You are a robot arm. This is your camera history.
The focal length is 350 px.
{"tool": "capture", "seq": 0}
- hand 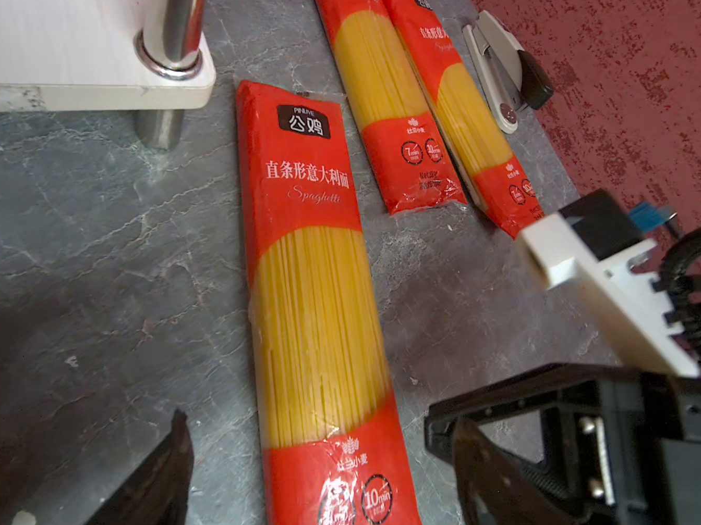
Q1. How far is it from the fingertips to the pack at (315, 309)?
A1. 11cm.

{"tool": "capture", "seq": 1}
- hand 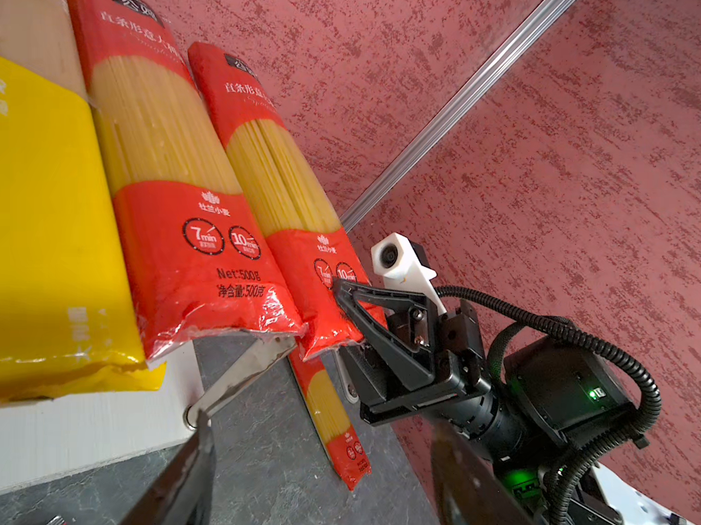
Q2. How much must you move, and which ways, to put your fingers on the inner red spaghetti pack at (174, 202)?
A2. Left: 7cm, up: 3cm and forward: 9cm.

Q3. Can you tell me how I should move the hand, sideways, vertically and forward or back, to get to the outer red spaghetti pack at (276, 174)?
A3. Left: 3cm, up: 2cm and forward: 17cm.

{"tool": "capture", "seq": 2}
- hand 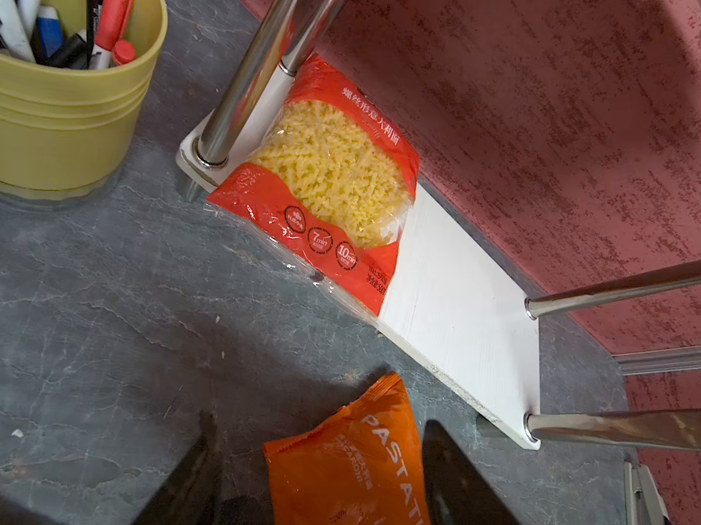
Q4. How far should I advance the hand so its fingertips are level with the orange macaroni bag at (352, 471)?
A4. 11cm.

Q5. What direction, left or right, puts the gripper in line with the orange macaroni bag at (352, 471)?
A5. Right.

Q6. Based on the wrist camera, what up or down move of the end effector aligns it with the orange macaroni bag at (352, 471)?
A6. Down: 18cm.

